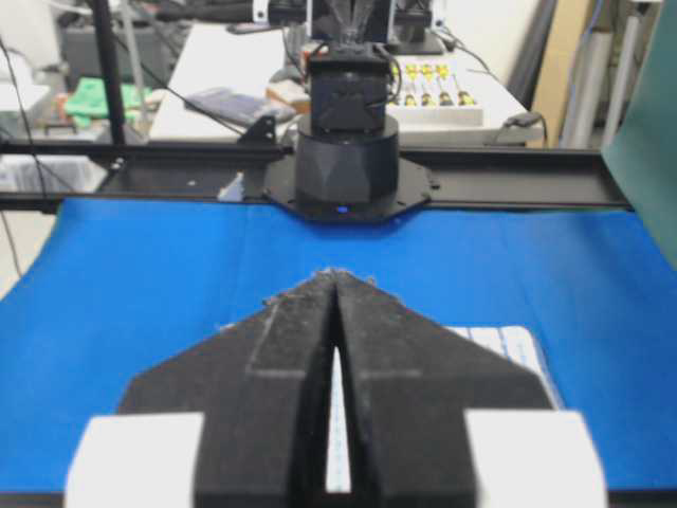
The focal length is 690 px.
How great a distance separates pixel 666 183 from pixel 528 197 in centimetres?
16.6

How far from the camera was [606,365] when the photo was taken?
0.585 metres

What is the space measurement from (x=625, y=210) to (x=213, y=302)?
51.7cm

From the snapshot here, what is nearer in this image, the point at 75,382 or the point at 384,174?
the point at 75,382

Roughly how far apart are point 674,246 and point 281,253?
41.8 cm

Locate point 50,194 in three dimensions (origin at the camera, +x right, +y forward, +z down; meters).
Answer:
(-0.344, 0.833, -0.085)

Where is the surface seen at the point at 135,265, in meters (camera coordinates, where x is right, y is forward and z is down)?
(-0.204, 0.709, 0.001)

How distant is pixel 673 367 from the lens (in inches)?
22.98

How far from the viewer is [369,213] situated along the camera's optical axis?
782 mm

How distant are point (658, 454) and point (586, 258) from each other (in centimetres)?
28.0

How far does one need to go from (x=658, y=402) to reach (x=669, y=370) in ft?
0.153

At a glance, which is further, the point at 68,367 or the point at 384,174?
the point at 384,174

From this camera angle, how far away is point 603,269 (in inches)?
28.27

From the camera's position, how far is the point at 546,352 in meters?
0.598

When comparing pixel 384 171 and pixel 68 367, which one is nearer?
pixel 68 367

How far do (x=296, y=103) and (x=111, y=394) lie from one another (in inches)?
28.43

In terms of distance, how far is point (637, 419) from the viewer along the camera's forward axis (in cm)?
53.0

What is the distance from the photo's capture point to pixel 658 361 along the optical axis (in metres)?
0.592

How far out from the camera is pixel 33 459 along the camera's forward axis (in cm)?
48.7

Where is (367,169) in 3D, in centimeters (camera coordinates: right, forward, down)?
(3.8, 77.7, -10.6)

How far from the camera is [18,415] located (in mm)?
523
